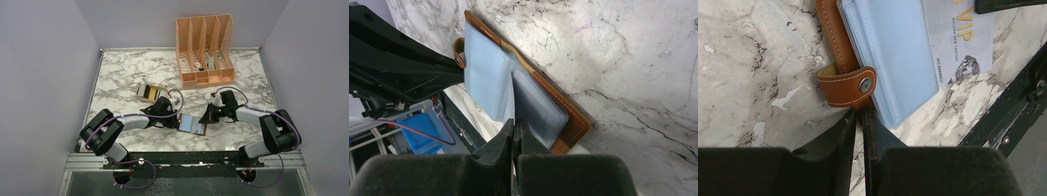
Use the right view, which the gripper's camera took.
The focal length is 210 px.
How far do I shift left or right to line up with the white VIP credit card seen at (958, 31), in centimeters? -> 8.0 centimeters right.
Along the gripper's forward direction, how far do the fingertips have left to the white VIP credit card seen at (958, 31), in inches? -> Around 2.3 inches.
